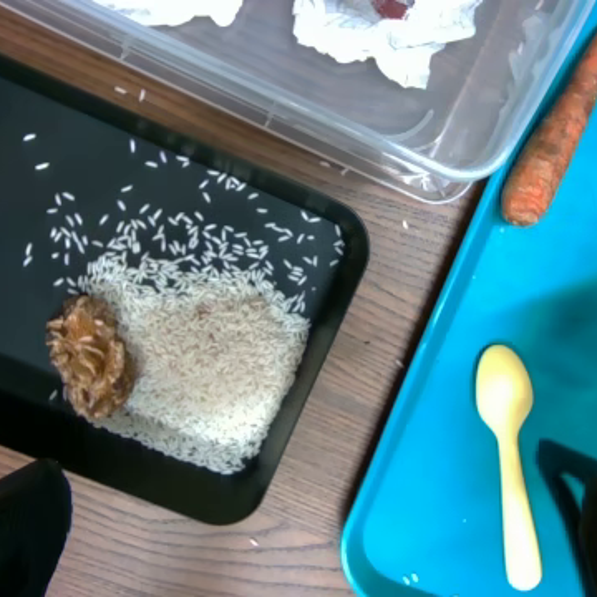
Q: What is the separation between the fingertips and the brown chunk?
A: 23.6 centimetres
